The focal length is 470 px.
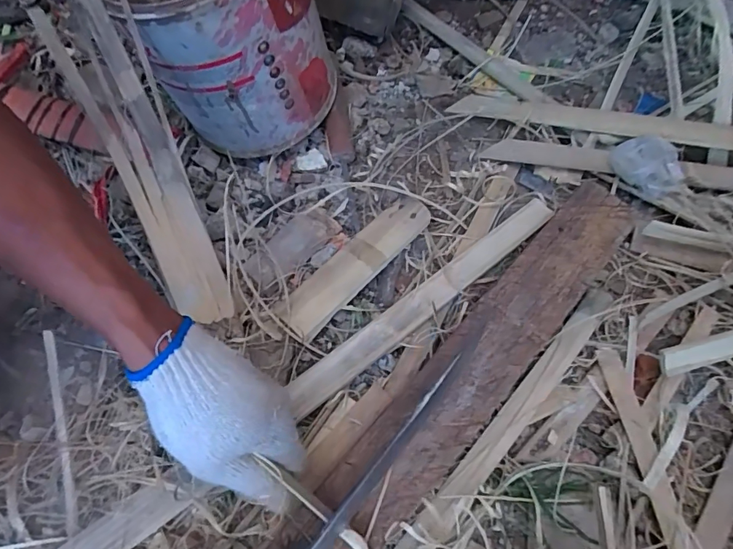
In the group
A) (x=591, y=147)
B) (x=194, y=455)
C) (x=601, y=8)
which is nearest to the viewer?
(x=194, y=455)

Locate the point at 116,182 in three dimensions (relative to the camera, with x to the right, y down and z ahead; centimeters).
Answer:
(-26.9, -9.9, 49.2)

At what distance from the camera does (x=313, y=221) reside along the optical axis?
481 millimetres

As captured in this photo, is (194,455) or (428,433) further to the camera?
(428,433)

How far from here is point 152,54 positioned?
0.388 metres

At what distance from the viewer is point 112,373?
419mm

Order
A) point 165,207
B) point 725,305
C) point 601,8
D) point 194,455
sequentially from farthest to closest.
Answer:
point 601,8 > point 725,305 > point 165,207 > point 194,455

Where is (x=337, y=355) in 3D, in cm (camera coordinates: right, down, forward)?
(-2.5, 7.1, 41.1)

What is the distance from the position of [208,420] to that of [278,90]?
308 millimetres

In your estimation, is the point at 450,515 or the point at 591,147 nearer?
the point at 450,515

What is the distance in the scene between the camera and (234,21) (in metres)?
0.366

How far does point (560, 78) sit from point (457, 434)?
458 mm

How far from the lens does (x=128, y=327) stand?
283 millimetres

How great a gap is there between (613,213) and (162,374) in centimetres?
41.5

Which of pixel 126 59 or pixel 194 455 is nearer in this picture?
pixel 194 455

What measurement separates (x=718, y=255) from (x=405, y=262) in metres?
0.302

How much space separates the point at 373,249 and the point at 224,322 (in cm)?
15.6

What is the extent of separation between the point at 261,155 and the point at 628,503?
46.7cm

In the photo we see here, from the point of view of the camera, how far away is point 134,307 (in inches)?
11.33

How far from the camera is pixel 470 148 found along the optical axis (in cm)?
54.1

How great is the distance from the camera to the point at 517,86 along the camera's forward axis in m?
0.580

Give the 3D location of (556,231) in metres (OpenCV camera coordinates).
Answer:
(0.177, -0.040, 0.438)

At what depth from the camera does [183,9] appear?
339 mm
